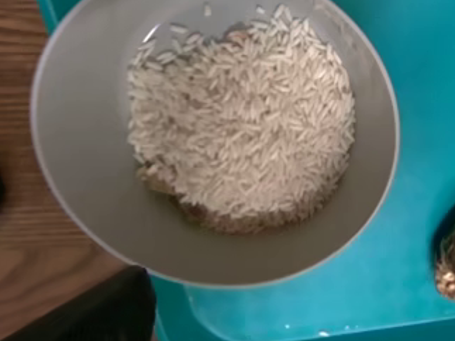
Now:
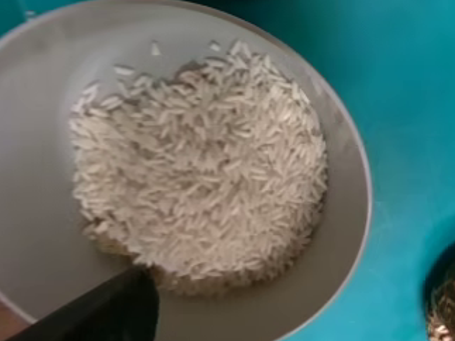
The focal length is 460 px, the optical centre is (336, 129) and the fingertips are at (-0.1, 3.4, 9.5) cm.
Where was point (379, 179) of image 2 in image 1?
[405, 133]
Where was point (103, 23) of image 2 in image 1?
out of view
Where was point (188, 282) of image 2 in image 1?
[227, 220]
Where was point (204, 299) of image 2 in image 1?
[241, 236]
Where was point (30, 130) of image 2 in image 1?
[96, 79]
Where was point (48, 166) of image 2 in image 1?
[110, 112]
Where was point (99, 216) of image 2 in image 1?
[149, 160]
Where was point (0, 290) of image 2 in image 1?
[75, 214]
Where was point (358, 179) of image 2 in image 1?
[387, 130]
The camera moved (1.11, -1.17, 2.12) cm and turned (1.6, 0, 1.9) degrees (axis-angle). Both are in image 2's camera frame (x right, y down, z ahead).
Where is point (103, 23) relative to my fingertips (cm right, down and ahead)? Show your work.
Same point in image 1: out of view, so can't triangulate
Depth by eye ~ 12.8 cm
Right of the camera = (x - centre x) * depth / focal length = (103 - 336) * 12.8 / 460 = -6.5 cm
Down from the camera = (y - centre y) * depth / focal length = (23 - 129) * 12.8 / 460 = -2.9 cm
From the fingertips = (right, down, depth) - fingertips = (-6.5, -2.9, 12.8) - (-0.1, 3.4, 9.5) = (-6.4, -6.3, 3.3) cm
Would closing now pinch that exact spot? no
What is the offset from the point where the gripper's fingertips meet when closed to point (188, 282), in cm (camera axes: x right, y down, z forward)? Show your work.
Same point in image 1: (227, 220)
Lens distortion: small
With the camera's turn undone = (227, 220) rotated by (-1.6, 0, -1.9) degrees = (230, 237)
Parallax in y = 237 - 282 = -45 px
Pixels from centre = 237 - 129 = 108 px
Depth = (focal length * move down - pixels from centre * move ahead) / parallax = (460 * (-1.17) - 108 * 2.12) / (-45) = (-538.2 - 228.96) / (-45) = -767.16 / (-45) = 17.0 cm
Right of the camera = (x - centre x) * depth / focal length = (188 - 336) * 17.0 / 460 = -5.5 cm
Down from the camera = (y - centre y) * depth / focal length = (282 - 129) * 17.0 / 460 = 5.7 cm
From the fingertips = (right, down, depth) - fingertips = (-5.5, 5.7, 17.0) - (-0.1, 3.4, 9.5) = (-5.4, 2.3, 7.5) cm
Would closing now pinch that exact spot? no
